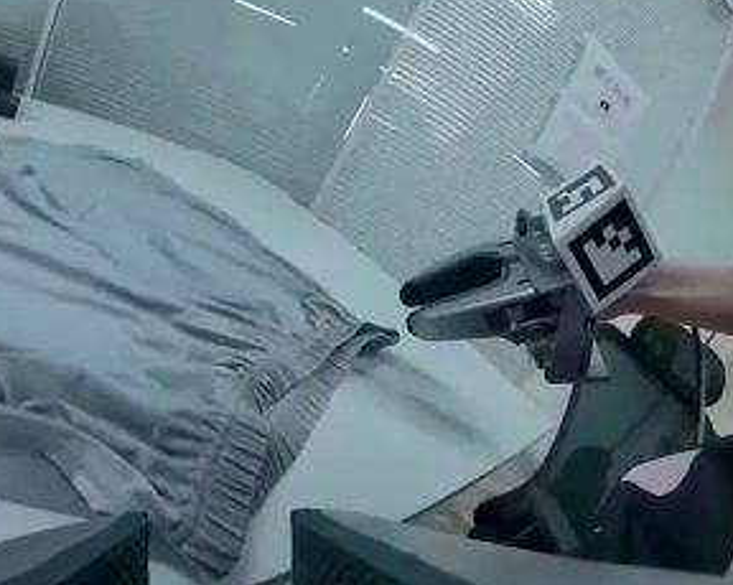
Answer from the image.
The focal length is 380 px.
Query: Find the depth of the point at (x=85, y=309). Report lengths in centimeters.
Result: 18.5 cm
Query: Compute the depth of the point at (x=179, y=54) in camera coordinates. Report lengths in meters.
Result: 1.003 m
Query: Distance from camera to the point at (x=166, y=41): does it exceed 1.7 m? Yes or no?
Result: no
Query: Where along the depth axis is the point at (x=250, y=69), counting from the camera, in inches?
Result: 42.1 in
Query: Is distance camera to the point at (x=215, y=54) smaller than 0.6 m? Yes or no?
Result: no
